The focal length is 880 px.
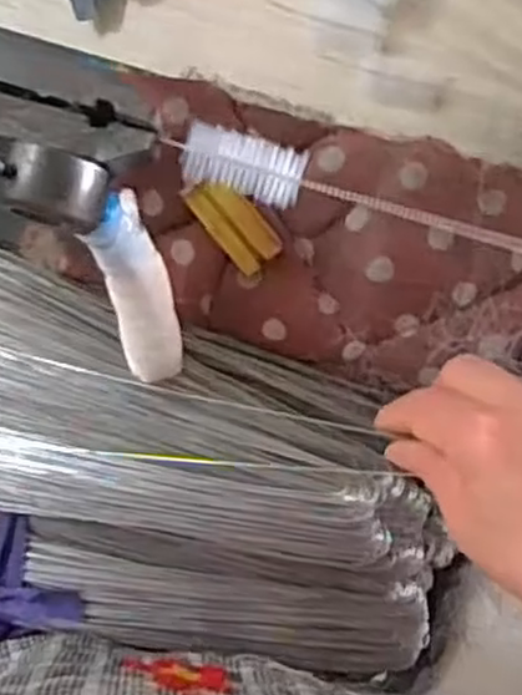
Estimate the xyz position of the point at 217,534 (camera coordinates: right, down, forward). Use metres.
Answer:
(-0.022, 0.095, 0.439)

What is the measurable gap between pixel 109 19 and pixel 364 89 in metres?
0.142

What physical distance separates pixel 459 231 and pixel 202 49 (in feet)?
0.593

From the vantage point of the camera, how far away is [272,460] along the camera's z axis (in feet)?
1.427

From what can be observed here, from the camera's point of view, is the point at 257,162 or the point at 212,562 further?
the point at 212,562

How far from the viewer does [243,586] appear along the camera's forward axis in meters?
0.441

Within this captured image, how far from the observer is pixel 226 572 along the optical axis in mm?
442

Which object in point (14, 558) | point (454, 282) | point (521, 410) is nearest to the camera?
point (521, 410)

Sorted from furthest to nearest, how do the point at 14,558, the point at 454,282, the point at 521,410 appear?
the point at 14,558
the point at 454,282
the point at 521,410

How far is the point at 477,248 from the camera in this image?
0.406m

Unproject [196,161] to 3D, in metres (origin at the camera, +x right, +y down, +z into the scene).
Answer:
(-0.024, -0.067, 0.324)

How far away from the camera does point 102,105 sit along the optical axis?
0.315 meters

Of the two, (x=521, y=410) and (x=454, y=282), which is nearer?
(x=521, y=410)

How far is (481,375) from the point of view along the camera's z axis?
35.1 centimetres

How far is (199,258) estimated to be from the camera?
418 millimetres

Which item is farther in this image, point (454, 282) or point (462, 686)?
point (462, 686)

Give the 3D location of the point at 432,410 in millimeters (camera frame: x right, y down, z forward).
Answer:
(68, 25, 350)

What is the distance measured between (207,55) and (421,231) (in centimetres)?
16.6

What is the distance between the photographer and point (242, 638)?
0.442 metres

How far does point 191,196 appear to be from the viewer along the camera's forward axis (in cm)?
41.3

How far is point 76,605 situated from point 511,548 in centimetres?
23.3

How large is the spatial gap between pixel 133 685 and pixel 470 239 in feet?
0.791

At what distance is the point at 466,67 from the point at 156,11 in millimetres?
168
